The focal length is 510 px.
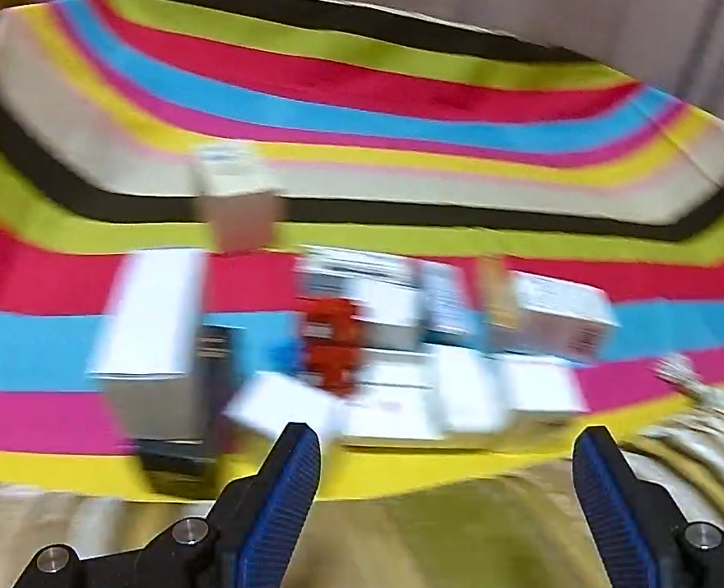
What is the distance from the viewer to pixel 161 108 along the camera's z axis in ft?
1.656

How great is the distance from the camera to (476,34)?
65.3 centimetres

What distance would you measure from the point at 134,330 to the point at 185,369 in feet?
0.100

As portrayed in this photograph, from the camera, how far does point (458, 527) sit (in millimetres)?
172

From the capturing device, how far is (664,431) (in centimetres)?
23.3

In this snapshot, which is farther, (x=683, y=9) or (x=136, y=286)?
(x=683, y=9)

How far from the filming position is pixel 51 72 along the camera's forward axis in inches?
14.32

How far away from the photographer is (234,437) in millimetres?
226

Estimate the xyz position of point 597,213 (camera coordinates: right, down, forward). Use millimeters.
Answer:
(270, -95, 535)

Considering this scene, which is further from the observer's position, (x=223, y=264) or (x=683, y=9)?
(x=683, y=9)

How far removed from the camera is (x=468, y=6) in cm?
64.2

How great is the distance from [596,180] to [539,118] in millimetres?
148

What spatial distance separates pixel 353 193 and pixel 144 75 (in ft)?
0.977

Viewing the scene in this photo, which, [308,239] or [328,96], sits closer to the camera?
[308,239]

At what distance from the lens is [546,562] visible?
0.151 m

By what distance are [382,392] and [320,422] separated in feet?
0.241

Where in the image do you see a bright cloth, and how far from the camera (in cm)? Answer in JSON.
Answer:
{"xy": [371, 76], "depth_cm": 64.4}

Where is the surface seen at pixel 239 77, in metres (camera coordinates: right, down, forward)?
(-0.162, -0.270, 0.589)
